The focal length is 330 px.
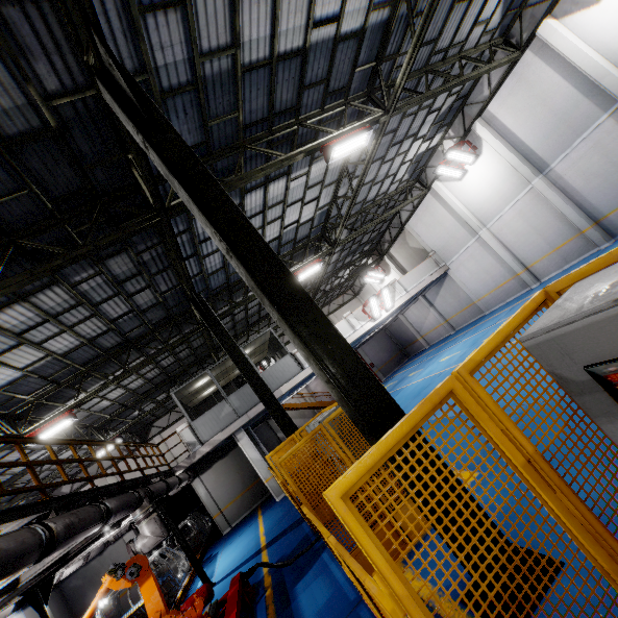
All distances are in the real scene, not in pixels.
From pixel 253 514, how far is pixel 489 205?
66.4 ft

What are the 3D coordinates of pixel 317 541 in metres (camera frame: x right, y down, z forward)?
(0.20, 5.50, 7.76)

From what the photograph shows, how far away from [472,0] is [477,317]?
17076 mm

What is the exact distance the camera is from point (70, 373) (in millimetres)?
13018

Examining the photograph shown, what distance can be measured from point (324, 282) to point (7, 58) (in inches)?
872

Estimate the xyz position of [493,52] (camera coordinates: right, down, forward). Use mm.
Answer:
(7680, -10630, 13983)

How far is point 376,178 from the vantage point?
661 inches

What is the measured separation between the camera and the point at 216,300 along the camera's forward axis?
16190mm

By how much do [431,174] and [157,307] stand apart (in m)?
16.5

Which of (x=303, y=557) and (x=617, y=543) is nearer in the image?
(x=617, y=543)

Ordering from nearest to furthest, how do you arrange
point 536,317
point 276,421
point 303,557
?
point 303,557
point 276,421
point 536,317

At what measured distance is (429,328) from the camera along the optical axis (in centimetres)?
2749

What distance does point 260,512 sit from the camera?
16.3 meters

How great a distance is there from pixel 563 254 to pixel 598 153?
4.63 meters

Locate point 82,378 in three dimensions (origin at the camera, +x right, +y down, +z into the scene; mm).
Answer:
(-8914, 2779, 13242)

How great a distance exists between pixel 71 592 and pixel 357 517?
885 inches

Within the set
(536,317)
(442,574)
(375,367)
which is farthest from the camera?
(375,367)

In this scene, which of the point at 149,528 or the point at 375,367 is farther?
the point at 375,367

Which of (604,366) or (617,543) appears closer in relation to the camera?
(604,366)

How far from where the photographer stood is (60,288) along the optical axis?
9211 millimetres

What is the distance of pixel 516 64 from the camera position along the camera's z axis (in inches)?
533

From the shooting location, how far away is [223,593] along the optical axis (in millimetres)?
9261

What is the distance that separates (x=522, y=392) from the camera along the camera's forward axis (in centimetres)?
707
